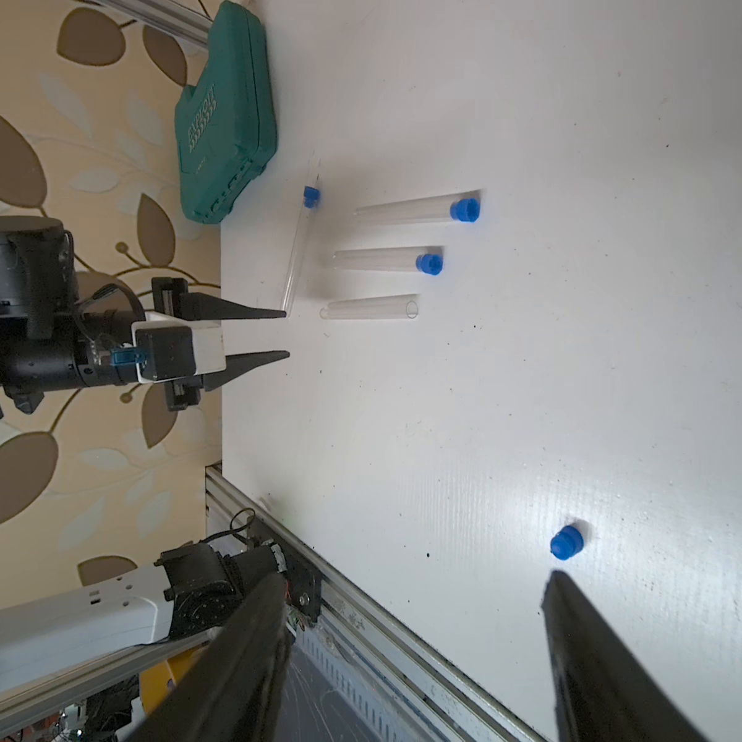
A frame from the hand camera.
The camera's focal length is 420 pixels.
If we keep only the pixel columns to the right of the blue stopper at pixel column 566, row 545's center, is the tube at pixel column 385, row 307's center kept?
=> no
Sharing only one half of the picture, left or right, which half would mostly leave out the blue stopper at pixel column 566, row 545?
=> left
Starting at the camera, which would the arm touch after the shorter straight move, the blue stopper at pixel column 566, row 545 or the tube at pixel column 385, row 307?
=> the blue stopper
